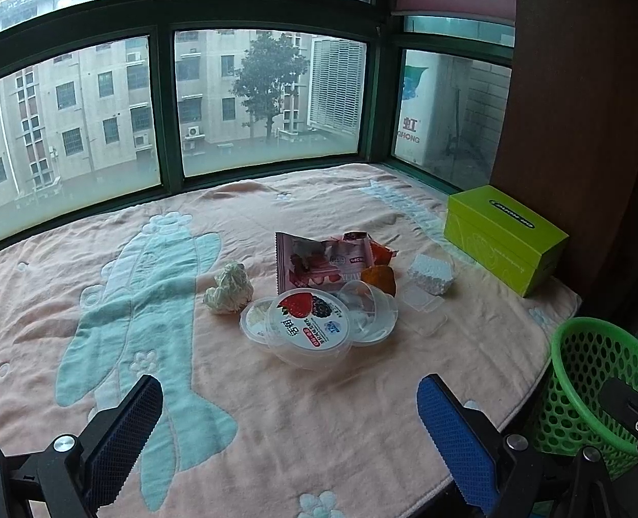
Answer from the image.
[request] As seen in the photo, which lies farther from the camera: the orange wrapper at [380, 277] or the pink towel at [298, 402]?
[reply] The orange wrapper sits farther back.
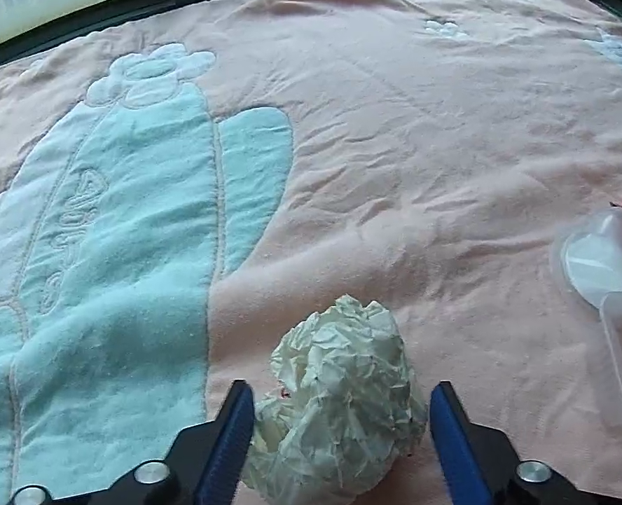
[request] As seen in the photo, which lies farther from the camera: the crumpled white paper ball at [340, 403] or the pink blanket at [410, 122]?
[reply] The pink blanket sits farther back.
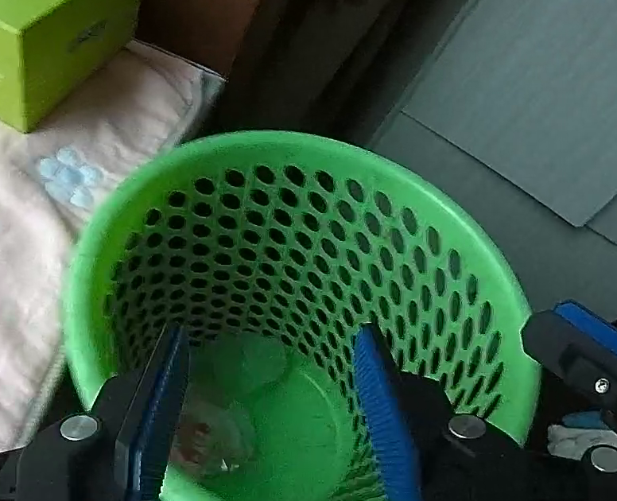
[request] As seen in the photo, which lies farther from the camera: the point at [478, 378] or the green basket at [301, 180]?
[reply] The green basket at [301, 180] sits farther back.
